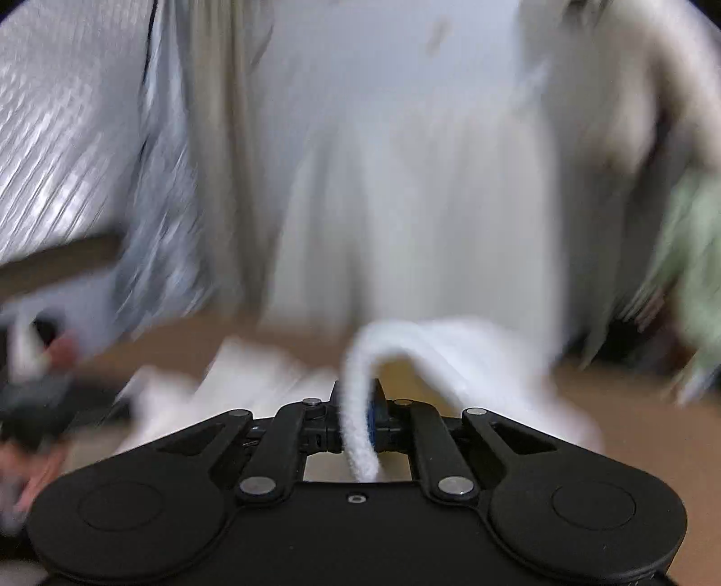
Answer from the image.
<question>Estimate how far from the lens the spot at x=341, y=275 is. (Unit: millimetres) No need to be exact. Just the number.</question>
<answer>902</answer>
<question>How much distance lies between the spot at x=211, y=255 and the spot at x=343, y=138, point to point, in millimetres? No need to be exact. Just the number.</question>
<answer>712</answer>
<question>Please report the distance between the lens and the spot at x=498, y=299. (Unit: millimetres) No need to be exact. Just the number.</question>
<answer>723</answer>
